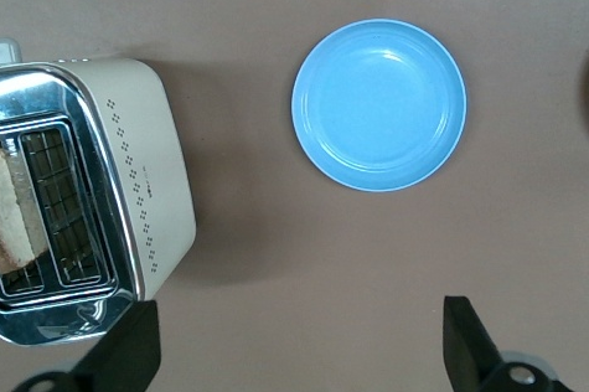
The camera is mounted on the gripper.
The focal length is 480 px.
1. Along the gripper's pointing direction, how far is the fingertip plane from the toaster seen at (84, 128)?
about 238 mm
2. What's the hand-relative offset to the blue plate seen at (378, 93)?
right 61 mm, up 66 mm, forward 407 mm
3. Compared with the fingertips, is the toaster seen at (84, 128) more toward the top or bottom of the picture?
top
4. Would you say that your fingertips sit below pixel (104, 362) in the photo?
no
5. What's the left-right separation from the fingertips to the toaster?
left 198 mm
